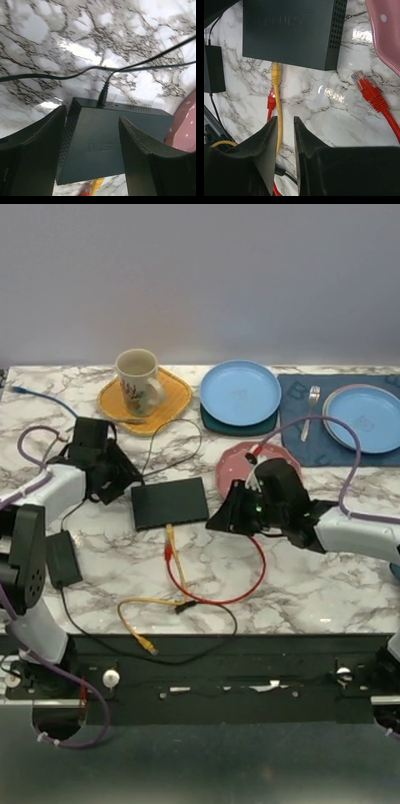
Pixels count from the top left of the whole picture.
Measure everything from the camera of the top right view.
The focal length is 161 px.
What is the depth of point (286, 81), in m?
0.235
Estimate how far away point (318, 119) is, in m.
0.207
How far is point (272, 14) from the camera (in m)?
0.199
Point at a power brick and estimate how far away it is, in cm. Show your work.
Location: (211, 69)
Opposite edges: (208, 45), (213, 92)
Size in the image = sqrt((213 - 208)**2 + (92 - 45)**2) = 47 px
Physical size ~ 10.5 cm
Distance from the camera = focal length * physical size / size in the image = 161 * 10.5 / 47 = 36.0 cm
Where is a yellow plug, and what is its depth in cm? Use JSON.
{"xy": [276, 69], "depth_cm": 22.4}
